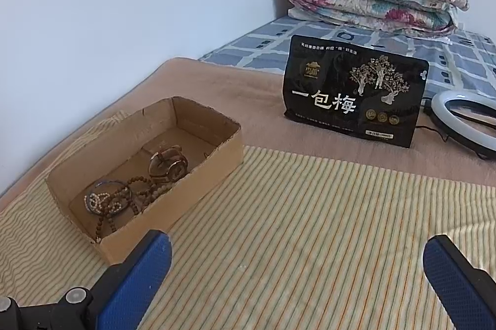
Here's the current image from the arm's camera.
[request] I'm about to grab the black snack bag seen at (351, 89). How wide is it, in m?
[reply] 0.148 m
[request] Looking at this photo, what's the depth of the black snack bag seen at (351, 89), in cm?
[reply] 49.2 cm
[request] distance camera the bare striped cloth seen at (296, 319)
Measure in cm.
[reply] 26.4 cm
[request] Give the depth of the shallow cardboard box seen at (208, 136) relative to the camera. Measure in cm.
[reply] 47.4 cm
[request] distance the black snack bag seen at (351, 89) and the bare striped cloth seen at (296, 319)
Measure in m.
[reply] 0.359 m
